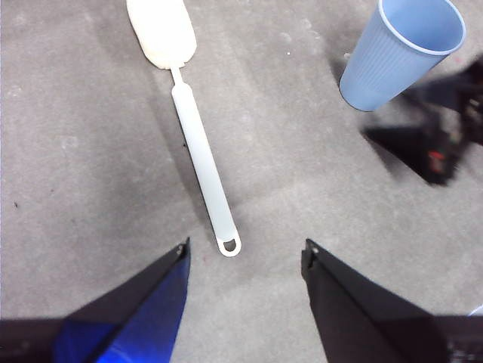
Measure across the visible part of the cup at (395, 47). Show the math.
Real size ≈ 6.9 cm
Edge pixels: (371, 16), (419, 78)
Size in pixels = √((419 - 371)² + (78 - 16)²) = 78 px
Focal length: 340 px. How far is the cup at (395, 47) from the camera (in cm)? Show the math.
Depth = focal length × real size / size in pixels = 340 × 6.9 / 78 = 30.1 cm
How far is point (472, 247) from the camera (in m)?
0.345
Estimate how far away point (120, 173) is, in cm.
30.5
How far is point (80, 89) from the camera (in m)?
0.328
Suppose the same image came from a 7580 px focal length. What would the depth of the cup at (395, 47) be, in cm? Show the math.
Depth = focal length × real size / size in pixels = 7580 × 6.9 / 78 = 670.5 cm
